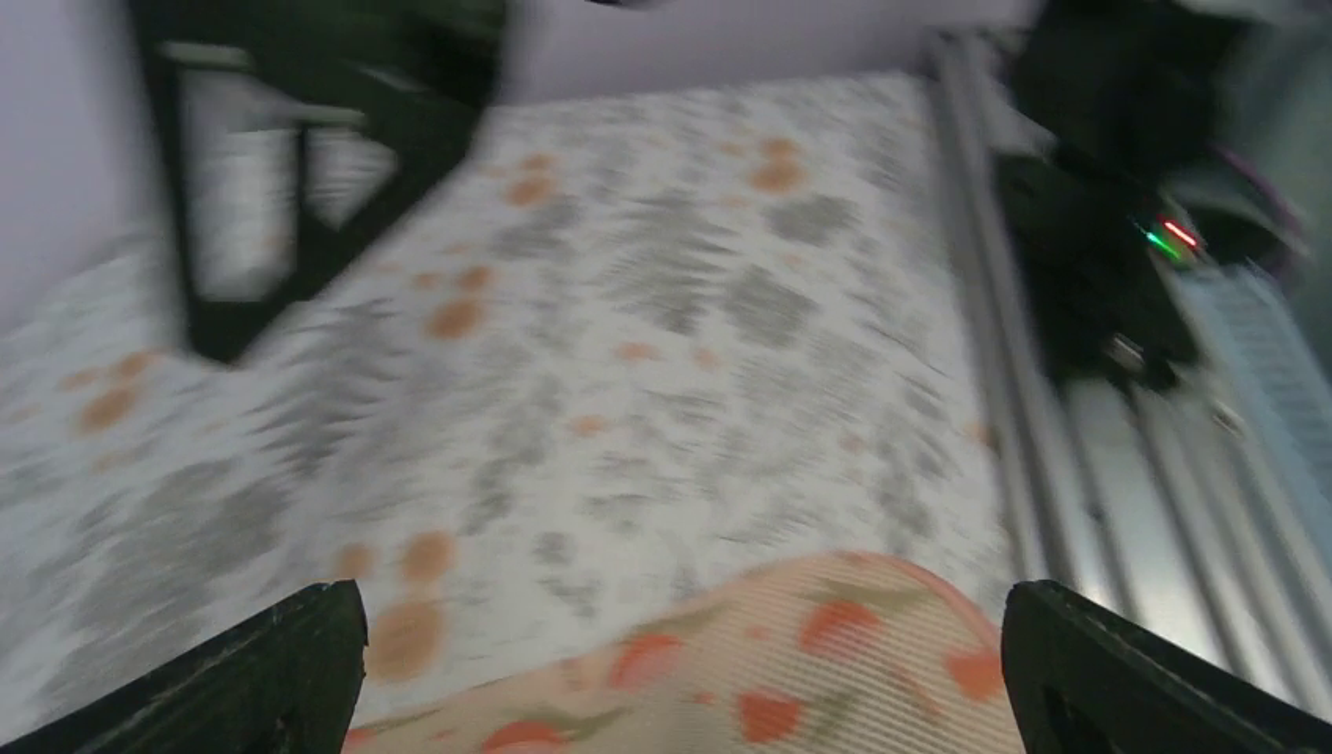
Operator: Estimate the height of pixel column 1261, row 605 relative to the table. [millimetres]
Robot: Its height is 0 mm.
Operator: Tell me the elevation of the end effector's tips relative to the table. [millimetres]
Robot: The tips are 192 mm up.
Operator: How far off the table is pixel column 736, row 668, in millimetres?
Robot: Its height is 35 mm.
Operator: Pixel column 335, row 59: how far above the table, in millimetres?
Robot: Its height is 243 mm.
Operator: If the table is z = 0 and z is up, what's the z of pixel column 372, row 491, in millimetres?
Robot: It's 0 mm up.
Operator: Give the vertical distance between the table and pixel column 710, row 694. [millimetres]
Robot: Its height is 35 mm.
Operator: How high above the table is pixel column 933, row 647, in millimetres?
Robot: Its height is 35 mm.
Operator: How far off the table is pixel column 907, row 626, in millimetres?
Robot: Its height is 35 mm.
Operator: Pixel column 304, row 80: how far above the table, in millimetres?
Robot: It's 241 mm up.
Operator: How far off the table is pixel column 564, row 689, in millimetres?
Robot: Its height is 27 mm.
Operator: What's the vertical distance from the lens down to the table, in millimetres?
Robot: It's 285 mm up.
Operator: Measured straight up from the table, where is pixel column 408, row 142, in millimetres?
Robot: Its height is 227 mm.
